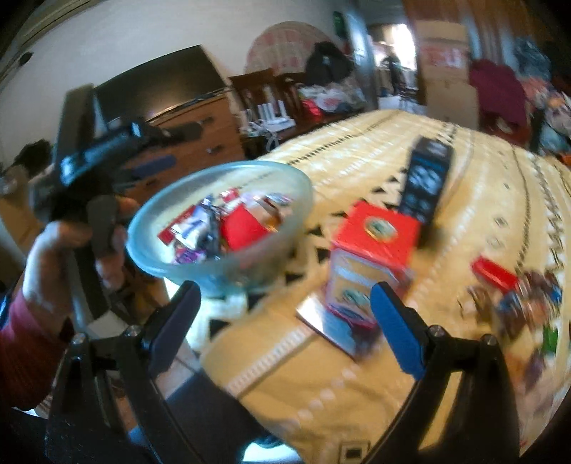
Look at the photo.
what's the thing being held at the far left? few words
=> a black hand-held device, possibly another gripper
Work out how far the black box located at (428, 178) is from the red box located at (375, 243). Answer in millimeters.
=> 196 millimetres
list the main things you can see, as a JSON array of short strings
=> ["clear plastic tub", "red-topped box", "tall black box", "patterned cloth", "wooden drawers", "dark flat screen", "wooden chairs", "cardboard boxes", "hand", "black hand-held device", "gripper fingers"]
Nearer to camera: point (302, 233), or the black box located at (428, 178)?
=> the black box located at (428, 178)
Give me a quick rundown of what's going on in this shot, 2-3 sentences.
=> A wrist or hand-held camera looks over a cluttered room, with dark gripper fingers poking in at the bottom. A patterned cloth covers a large surface with boxes and small items on it, and a clear tub of mixed packets sits at its left side. On the left a hand holds a black device, and there's furniture and more clutter at the back.
The red box located at (375, 243) is how far from the camera in millimeters?
=> 189 millimetres
I'm wondering how far point (219, 73) is from point (399, 74). Answer in millimeters.
=> 3407 millimetres
